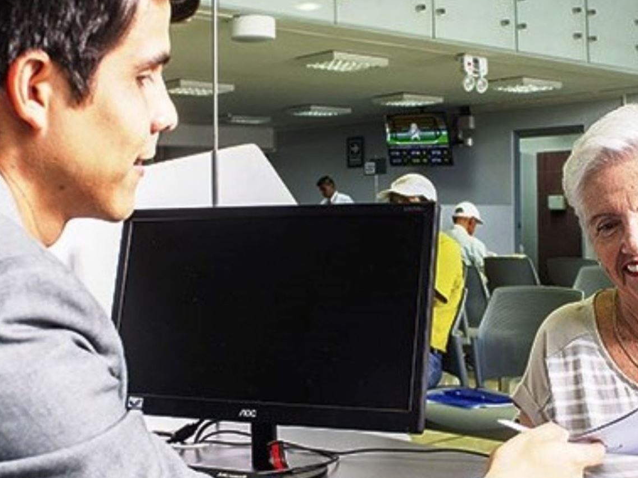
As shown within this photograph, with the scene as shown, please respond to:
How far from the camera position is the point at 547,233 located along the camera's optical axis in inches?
452

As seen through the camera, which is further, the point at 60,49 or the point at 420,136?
the point at 420,136

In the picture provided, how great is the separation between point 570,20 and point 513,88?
1345mm

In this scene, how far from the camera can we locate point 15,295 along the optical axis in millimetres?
606

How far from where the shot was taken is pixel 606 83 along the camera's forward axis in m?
10.0

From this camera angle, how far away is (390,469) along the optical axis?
4.96 ft

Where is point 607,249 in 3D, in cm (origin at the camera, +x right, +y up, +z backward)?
(47, -2, -163)

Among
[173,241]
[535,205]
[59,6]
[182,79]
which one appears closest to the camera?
[59,6]

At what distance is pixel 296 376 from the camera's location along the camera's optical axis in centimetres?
132

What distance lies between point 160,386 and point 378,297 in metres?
0.37

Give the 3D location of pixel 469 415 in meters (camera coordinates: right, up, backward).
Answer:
(0.29, -0.34, -1.93)

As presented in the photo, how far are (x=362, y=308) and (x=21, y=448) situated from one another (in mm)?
734

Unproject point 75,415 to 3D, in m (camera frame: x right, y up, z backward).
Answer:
(-0.15, -0.11, -0.61)

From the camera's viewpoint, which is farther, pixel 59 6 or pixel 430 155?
pixel 430 155

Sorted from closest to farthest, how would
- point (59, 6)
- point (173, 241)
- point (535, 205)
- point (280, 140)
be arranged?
point (59, 6) < point (173, 241) < point (535, 205) < point (280, 140)

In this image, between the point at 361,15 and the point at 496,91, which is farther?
the point at 496,91

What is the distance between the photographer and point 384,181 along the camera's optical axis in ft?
42.4

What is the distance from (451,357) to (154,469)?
4585 mm

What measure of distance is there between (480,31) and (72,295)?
7589 millimetres

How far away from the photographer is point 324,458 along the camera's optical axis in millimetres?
1559

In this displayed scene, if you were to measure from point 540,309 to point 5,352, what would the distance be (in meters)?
3.20

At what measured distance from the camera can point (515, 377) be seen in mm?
3614

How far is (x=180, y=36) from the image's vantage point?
691cm
